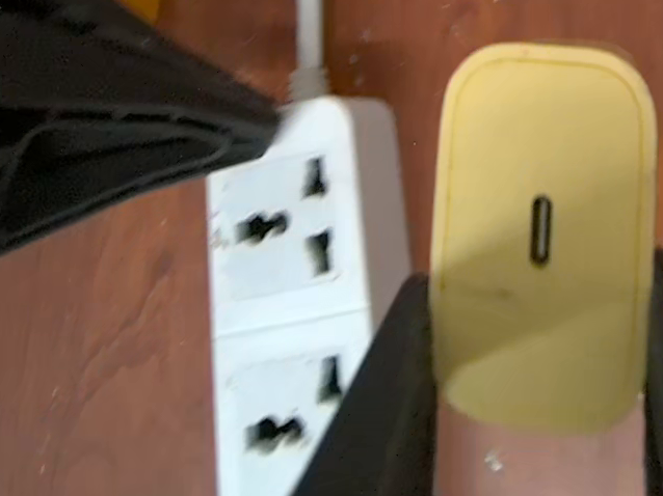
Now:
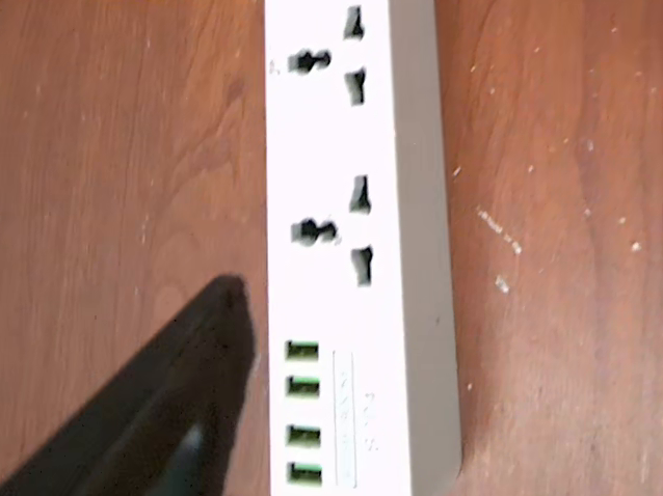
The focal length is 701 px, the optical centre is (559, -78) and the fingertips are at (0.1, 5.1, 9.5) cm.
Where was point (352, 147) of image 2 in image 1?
[317, 323]
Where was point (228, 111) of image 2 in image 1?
[152, 292]
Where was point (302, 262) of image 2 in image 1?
[259, 473]
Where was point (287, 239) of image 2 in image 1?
[240, 446]
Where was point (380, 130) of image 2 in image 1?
[350, 298]
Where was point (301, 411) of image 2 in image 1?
out of view
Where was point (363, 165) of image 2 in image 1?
[331, 344]
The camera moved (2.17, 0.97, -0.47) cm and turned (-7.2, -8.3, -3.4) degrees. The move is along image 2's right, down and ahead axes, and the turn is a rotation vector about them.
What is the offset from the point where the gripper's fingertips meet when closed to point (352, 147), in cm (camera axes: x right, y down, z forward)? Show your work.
In image 1: (317, 323)
Lens distortion: small
Without the rotation = (317, 323) rotated by (7.2, 8.3, 3.4) degrees = (418, 190)
Parallax in x = 418 − 352 = 66 px
Pixels from centre = 418 − 559 = -141 px
Depth = (focal length × move right − pixels from centre × move ahead) ÷ parallax = (701 × 2.17 − (-141) × (-0.47)) ÷ 66 = (1521.17 − 66.27) ÷ 66 = 1454.9 ÷ 66 = 22.0 cm
Right of the camera ≈ -6.5 cm
Down from the camera ≈ 6.6 cm
Offset = (right, down, depth) − fingertips = (-6.5, 6.6, 22.0) − (0.1, 5.1, 9.5) = (-6.6, 1.5, 12.5) cm
Would the fingertips close on that exact spot? no
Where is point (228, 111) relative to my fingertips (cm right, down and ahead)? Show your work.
In image 1: (152, 292)
Lens distortion: small
Without the rotation = (152, 292) rotated by (7.2, 8.3, 3.4) degrees = (279, 147)
Parallax in x = 279 − 228 = 51 px
Pixels from centre = 279 − 559 = -280 px
Depth = (focal length × move right − pixels from centre × move ahead) ÷ parallax = (701 × 2.17 − (-280) × (-0.47)) ÷ 51 = (1521.17 − 131.6) ÷ 51 = 1389.57 ÷ 51 = 27.2 cm
Right of the camera ≈ -12.9 cm
Down from the camera ≈ 6.9 cm
Offset = (right, down, depth) − fingertips = (-12.9, 6.9, 27.2) − (0.1, 5.1, 9.5) = (-13.0, 1.8, 17.7) cm
Would the fingertips close on that exact spot? no
